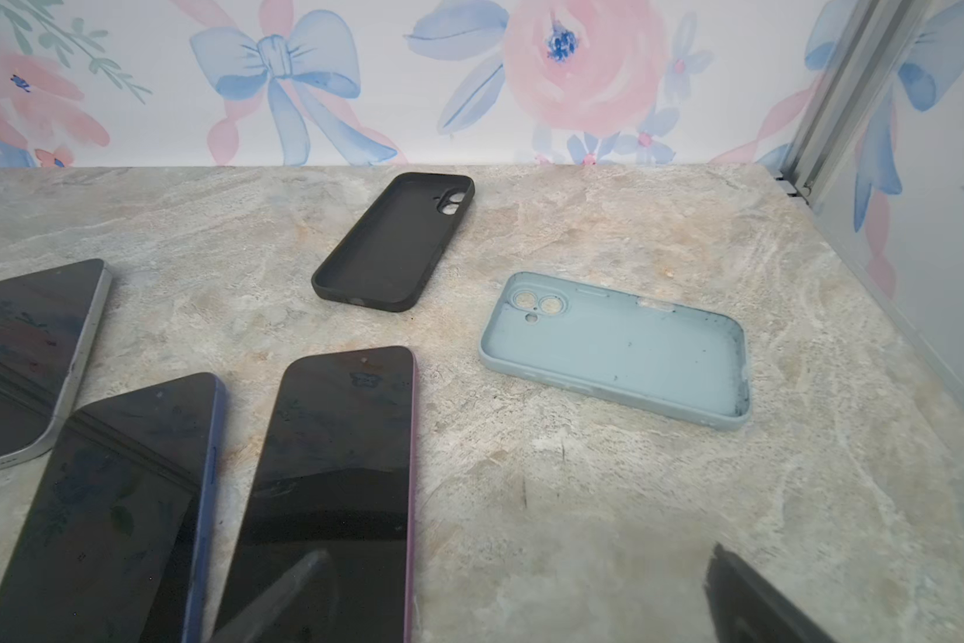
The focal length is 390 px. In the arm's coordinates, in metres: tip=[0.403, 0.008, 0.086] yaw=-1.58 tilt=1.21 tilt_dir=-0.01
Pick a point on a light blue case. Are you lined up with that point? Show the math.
Light blue case: pixel (630, 350)
Going straight down, the gripper lands at: (517, 634)
Offset right in the picture: about 0.066 m
Offset up in the picture: about 0.126 m
Picture right, in the arm's axes = (cos(yaw), sin(yaw)) = (cos(-1.58), sin(-1.58)) = (-0.009, -1.000)
Picture up, in the arm's axes = (-sin(yaw), cos(yaw)) = (1.000, -0.009)
Move = offset right * picture right + offset up * picture up = 0.066 * (-0.009, -1.000) + 0.126 * (1.000, -0.009) = (0.125, -0.067) m
New position = tip + move = (0.403, 0.008) + (0.125, -0.067) = (0.528, -0.059) m
Length of the move = sqrt(0.125^2 + (-0.067)^2) = 0.142 m
Lined up (within 0.02 m)? 0.142 >= 0.02, so no
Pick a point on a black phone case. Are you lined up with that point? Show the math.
Black phone case: pixel (373, 272)
Going straight down, the gripper lands at: (517, 634)
Offset right in the picture: about -0.097 m
Offset up in the picture: about 0.195 m
Picture right, in the arm's axes = (cos(yaw), sin(yaw)) = (cos(-1.58), sin(-1.58)) = (-0.009, -1.000)
Picture up, in the arm's axes = (-sin(yaw), cos(yaw)) = (1.000, -0.009)
Move = offset right * picture right + offset up * picture up = -0.097 * (-0.009, -1.000) + 0.195 * (1.000, -0.009) = (0.196, 0.095) m
New position = tip + move = (0.403, 0.008) + (0.196, 0.095) = (0.599, 0.103) m
Length of the move = sqrt(0.196^2 + 0.095^2) = 0.218 m
Lined up (within 0.02 m)? 0.218 >= 0.02, so no
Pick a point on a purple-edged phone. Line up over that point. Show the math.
Purple-edged phone: pixel (335, 472)
Going straight down, the gripper lands at: (517, 634)
Offset right in the picture: about -0.082 m
Offset up in the picture: about 0.057 m
Picture right, in the arm's axes = (cos(yaw), sin(yaw)) = (cos(-1.58), sin(-1.58)) = (-0.009, -1.000)
Picture up, in the arm's axes = (-sin(yaw), cos(yaw)) = (1.000, -0.009)
Move = offset right * picture right + offset up * picture up = -0.082 * (-0.009, -1.000) + 0.057 * (1.000, -0.009) = (0.058, 0.081) m
New position = tip + move = (0.403, 0.008) + (0.058, 0.081) = (0.461, 0.089) m
Length of the move = sqrt(0.058^2 + 0.081^2) = 0.100 m
Lined up already (within 0.02 m)? 0.100 >= 0.02, so no
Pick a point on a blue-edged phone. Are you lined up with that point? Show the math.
Blue-edged phone: pixel (101, 591)
Going straight down, the gripper lands at: (517, 634)
Offset right in the picture: about -0.160 m
Offset up in the picture: about 0.014 m
Picture right, in the arm's axes = (cos(yaw), sin(yaw)) = (cos(-1.58), sin(-1.58)) = (-0.009, -1.000)
Picture up, in the arm's axes = (-sin(yaw), cos(yaw)) = (1.000, -0.009)
Move = offset right * picture right + offset up * picture up = -0.160 * (-0.009, -1.000) + 0.014 * (1.000, -0.009) = (0.015, 0.160) m
New position = tip + move = (0.403, 0.008) + (0.015, 0.160) = (0.418, 0.168) m
Length of the move = sqrt(0.015^2 + 0.160^2) = 0.161 m
Lined up (within 0.02 m)? 0.161 >= 0.02, so no
